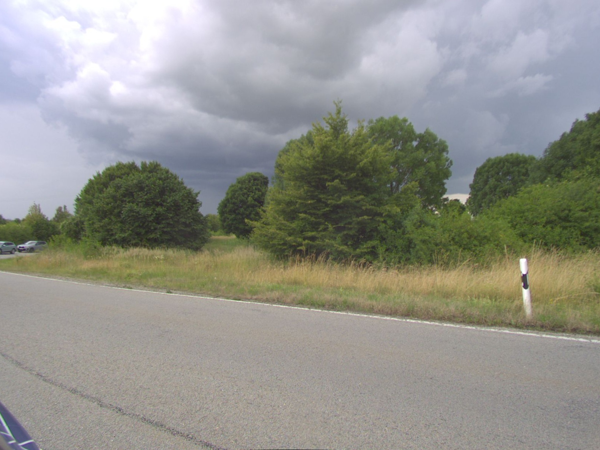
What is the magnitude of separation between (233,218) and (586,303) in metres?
45.8

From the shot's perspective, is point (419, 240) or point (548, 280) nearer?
point (548, 280)

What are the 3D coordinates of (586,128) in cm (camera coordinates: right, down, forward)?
(2019, -664, 2681)

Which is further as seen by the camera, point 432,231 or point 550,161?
point 550,161

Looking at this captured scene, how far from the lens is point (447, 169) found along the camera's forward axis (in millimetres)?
21265

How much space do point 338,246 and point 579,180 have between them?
13.1m

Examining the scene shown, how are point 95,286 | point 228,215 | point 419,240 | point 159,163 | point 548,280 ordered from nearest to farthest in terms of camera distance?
point 548,280 → point 95,286 → point 419,240 → point 159,163 → point 228,215

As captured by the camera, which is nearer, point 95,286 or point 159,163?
point 95,286

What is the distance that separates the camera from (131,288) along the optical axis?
11.3 m

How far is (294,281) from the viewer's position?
34.2ft

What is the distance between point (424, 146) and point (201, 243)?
17.6 meters

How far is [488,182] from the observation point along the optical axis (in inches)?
1551

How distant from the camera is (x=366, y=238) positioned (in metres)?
15.8

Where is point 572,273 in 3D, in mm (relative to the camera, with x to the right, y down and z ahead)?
(6340, 1094, 8837)

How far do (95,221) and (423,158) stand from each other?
22.8m

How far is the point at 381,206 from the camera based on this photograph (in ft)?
54.0

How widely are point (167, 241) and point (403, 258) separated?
766 inches

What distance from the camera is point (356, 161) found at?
15015 mm

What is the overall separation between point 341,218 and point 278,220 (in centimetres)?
289

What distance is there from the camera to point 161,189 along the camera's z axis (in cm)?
2770

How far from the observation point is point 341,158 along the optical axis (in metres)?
15.0

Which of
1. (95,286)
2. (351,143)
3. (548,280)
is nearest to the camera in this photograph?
(548,280)

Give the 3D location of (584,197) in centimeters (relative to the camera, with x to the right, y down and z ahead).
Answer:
(1255, -118, 1676)
